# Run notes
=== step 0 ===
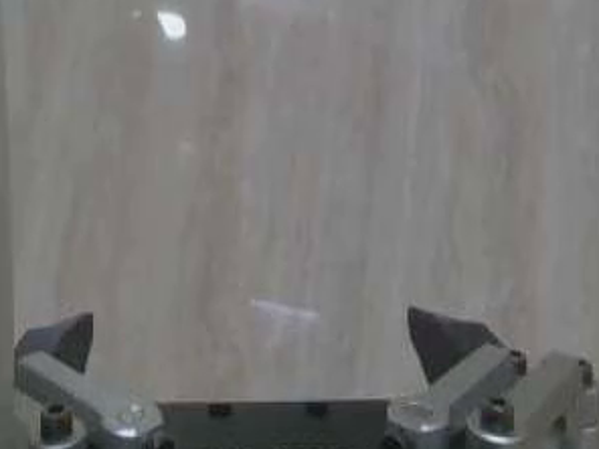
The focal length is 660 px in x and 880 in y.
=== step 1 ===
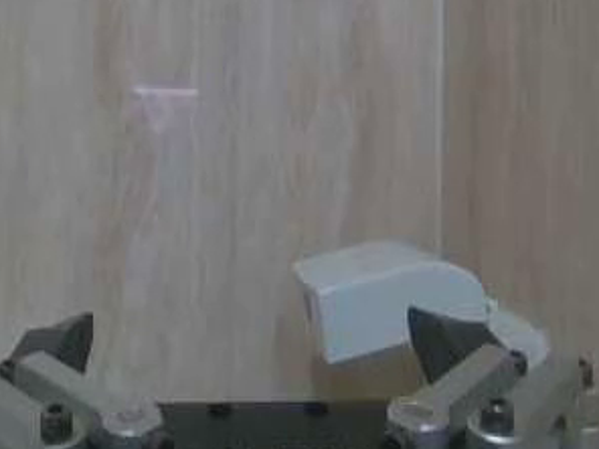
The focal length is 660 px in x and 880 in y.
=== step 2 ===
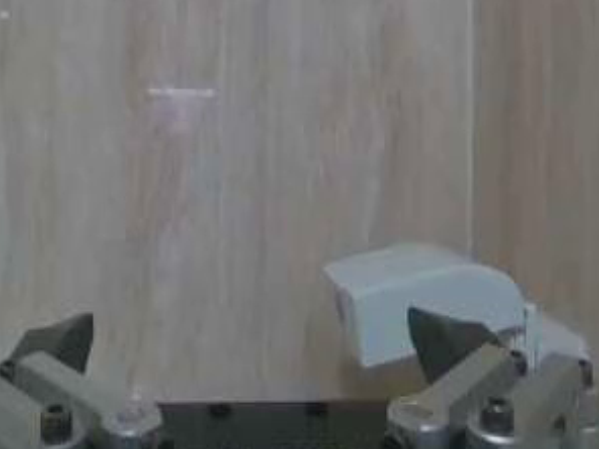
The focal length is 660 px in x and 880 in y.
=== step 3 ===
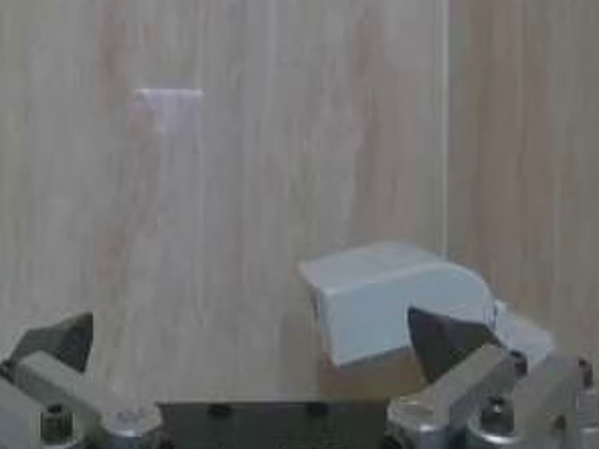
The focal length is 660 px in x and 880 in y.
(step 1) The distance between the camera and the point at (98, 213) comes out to 44.7 cm.
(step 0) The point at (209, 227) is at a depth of 53.3 cm.
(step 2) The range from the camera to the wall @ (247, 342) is 46.1 cm.
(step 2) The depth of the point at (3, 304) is 42.9 cm.
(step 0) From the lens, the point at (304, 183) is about 54.7 cm away.
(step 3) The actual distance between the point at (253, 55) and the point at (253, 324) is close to 14.5 cm.
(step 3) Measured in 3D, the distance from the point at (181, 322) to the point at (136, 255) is 4.6 cm.
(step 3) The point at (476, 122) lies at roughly 51.4 cm from the camera.
